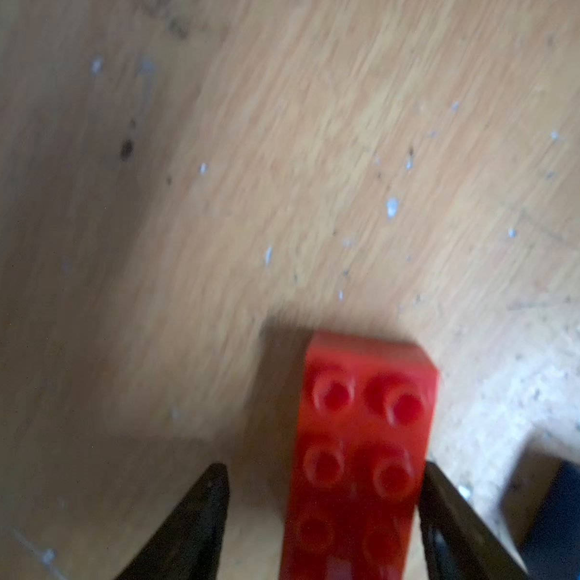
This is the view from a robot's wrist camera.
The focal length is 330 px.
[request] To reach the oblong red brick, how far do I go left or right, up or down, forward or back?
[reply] right 1.0 cm, up 2.0 cm, back 0.8 cm
